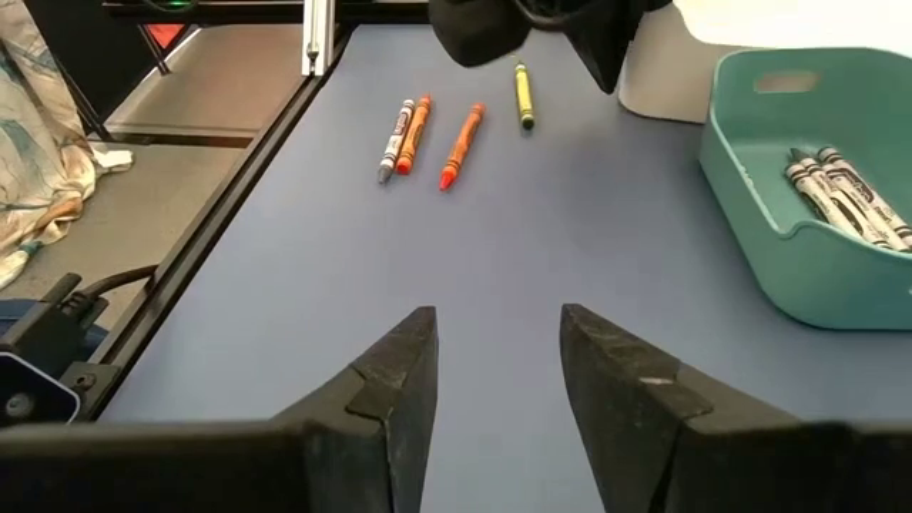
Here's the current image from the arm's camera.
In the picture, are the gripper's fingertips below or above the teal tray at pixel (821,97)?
Below
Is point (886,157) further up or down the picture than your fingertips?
Up
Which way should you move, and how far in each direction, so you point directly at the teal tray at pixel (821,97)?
Right 7.9 inches and up 1.9 inches
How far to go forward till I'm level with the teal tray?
Approx. 7.1 inches
